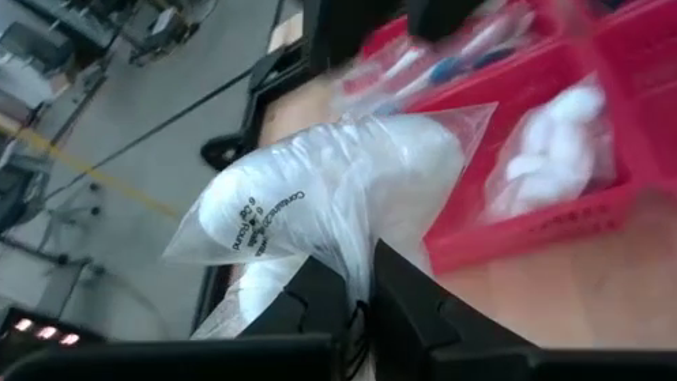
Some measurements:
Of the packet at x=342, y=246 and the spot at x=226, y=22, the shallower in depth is the packet at x=342, y=246.
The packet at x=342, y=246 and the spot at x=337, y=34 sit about 3.0 inches from each other.
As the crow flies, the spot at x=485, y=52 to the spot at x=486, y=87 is 1.9 inches.
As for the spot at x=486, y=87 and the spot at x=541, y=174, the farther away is the spot at x=486, y=87.
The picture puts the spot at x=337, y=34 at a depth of 5.4 inches.
